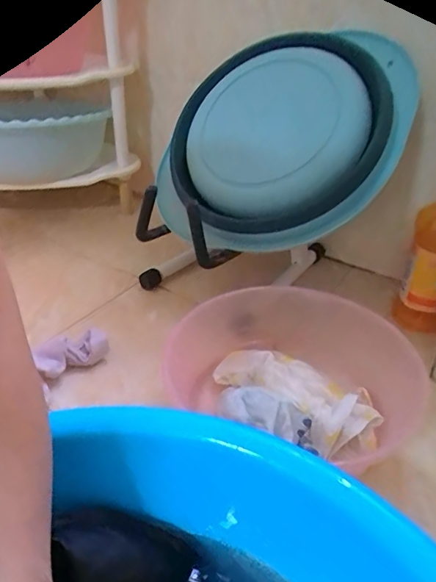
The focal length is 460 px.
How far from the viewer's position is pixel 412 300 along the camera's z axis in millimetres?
721

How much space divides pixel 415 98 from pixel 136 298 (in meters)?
0.51

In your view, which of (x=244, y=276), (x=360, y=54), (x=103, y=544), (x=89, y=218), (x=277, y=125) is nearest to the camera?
(x=103, y=544)

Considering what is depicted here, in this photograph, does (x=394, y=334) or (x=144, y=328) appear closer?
(x=394, y=334)

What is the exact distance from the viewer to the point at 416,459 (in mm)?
525

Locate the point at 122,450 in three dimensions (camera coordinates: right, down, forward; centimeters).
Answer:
(-7.7, 12.9, 37.4)

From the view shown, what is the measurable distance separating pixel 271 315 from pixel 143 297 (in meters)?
0.23

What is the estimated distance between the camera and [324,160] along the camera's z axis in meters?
0.65

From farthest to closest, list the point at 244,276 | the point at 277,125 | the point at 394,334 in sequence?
the point at 244,276 > the point at 277,125 > the point at 394,334

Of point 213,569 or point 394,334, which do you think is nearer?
point 213,569

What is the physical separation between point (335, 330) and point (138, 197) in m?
0.58

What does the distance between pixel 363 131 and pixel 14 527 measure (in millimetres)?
572

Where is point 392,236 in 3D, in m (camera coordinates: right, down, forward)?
(0.300, -0.093, 0.795)

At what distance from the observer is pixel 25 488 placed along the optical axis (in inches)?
10.98

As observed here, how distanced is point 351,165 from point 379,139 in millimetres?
47

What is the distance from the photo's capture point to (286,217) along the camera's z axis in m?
0.69

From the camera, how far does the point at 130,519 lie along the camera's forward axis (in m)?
0.37

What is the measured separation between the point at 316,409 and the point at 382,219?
0.42m

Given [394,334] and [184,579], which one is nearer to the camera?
[184,579]

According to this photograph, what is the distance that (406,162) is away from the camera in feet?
2.36

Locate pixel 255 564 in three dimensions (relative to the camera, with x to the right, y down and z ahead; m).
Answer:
(0.030, 0.215, 0.364)

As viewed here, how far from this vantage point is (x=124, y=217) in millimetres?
1008

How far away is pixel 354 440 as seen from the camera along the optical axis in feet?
1.68
